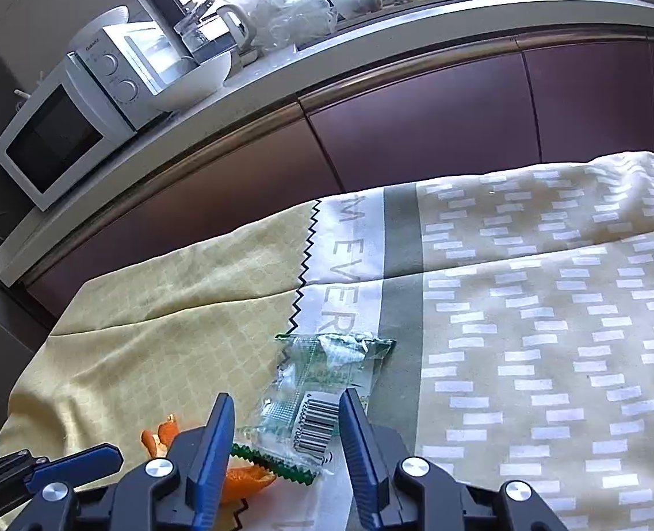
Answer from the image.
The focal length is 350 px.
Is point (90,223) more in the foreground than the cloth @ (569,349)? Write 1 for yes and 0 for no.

0

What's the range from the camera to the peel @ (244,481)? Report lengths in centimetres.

12.0 centimetres

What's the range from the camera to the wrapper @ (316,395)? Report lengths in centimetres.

12.7 centimetres

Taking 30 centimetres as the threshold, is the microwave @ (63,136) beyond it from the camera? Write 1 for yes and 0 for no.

1

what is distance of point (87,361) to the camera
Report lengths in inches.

10.2 inches

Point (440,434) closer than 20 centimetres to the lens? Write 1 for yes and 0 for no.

1

